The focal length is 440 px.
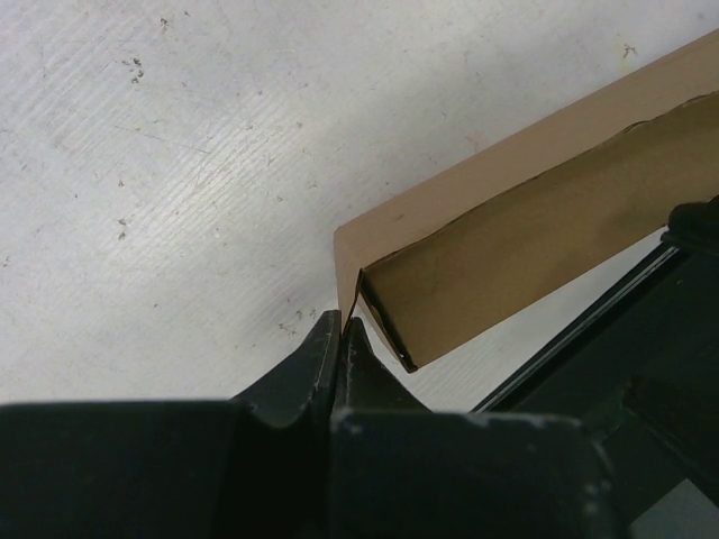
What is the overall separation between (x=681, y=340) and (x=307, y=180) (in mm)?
259

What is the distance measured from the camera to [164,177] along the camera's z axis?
8.85 inches

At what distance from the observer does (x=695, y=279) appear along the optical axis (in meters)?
0.278

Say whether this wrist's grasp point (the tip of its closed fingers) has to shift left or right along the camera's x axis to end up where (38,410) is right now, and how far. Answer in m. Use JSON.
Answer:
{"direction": "left", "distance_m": 0.019}

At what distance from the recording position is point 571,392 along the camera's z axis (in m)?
0.279

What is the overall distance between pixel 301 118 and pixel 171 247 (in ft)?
0.315

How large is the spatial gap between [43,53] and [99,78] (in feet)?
0.085

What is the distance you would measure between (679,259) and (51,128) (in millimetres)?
363

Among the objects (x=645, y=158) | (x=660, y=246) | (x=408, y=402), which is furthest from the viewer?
(x=660, y=246)

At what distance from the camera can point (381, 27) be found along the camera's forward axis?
0.225 m

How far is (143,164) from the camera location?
0.222 metres

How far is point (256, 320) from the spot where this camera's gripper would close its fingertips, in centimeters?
10.9

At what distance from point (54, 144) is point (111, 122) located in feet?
0.097

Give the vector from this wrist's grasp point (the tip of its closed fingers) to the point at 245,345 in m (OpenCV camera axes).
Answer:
(-0.057, 0.022, 0.097)

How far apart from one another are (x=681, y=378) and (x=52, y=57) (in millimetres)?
406

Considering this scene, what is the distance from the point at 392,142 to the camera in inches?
9.33

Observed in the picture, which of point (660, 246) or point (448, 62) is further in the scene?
point (660, 246)

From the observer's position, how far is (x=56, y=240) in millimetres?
223

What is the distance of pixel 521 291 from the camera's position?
164mm

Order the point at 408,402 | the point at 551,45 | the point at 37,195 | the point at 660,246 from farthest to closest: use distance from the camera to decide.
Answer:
the point at 660,246, the point at 551,45, the point at 37,195, the point at 408,402

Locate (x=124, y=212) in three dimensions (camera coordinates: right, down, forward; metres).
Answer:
(-0.120, -0.032, 0.225)

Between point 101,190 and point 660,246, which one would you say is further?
point 660,246

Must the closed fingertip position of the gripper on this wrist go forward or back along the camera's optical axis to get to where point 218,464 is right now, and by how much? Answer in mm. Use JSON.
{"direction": "back", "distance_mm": 116}

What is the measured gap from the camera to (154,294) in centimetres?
23.5

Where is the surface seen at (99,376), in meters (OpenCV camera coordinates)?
(-0.141, 0.056, 0.239)

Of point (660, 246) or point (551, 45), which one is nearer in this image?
point (551, 45)

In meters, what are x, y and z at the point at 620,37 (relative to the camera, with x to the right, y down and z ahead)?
(0.147, -0.132, 0.243)
